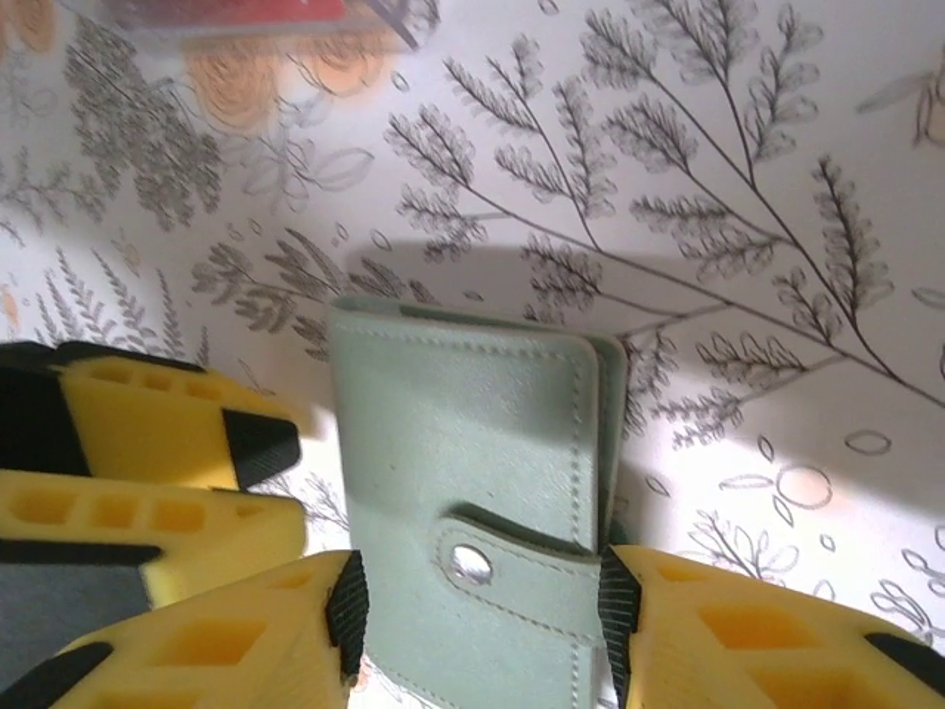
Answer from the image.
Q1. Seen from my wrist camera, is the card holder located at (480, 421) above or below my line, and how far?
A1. 1.0cm up

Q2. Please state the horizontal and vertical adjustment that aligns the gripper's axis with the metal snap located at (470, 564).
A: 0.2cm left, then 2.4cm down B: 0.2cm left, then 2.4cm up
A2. A

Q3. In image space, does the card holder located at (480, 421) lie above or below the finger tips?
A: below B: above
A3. B

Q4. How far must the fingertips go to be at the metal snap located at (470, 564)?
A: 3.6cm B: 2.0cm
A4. A

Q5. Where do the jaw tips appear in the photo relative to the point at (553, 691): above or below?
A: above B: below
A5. A

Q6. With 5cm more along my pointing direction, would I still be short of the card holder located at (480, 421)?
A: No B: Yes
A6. A

